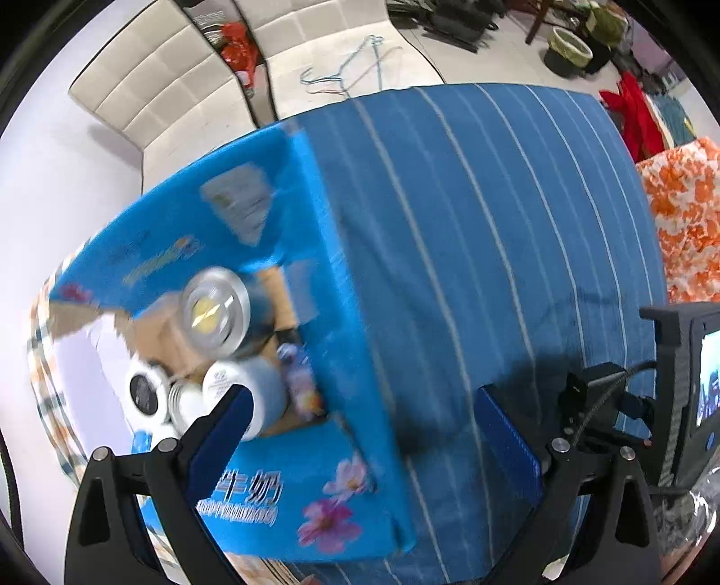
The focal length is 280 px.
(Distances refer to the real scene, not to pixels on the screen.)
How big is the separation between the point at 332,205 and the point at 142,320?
0.805 feet

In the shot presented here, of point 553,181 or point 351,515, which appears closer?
point 351,515

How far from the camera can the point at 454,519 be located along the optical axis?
219 millimetres

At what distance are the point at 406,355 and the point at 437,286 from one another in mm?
60

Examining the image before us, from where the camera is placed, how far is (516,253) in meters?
0.207

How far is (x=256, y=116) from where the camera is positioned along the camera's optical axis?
21.72 inches

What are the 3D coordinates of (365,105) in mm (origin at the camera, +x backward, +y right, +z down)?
(-213, 4, -192)

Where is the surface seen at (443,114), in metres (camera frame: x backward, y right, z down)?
(-0.207, 0.078, -0.182)

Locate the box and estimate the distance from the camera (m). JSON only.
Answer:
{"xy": [354, 353], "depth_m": 0.114}

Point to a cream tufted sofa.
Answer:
(171,90)

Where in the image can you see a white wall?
[54,189]

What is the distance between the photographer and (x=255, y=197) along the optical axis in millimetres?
151

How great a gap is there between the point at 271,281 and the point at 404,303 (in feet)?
0.361

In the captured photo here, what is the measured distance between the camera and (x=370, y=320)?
22.0 centimetres

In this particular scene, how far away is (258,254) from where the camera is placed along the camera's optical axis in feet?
0.686

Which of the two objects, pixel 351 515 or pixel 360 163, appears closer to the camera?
pixel 351 515

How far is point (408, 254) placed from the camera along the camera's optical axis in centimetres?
21.6

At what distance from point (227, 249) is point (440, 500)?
303 millimetres

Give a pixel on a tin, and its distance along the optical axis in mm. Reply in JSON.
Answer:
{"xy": [216, 311], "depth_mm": 170}

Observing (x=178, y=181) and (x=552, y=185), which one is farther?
(x=552, y=185)

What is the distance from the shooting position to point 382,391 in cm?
22.2
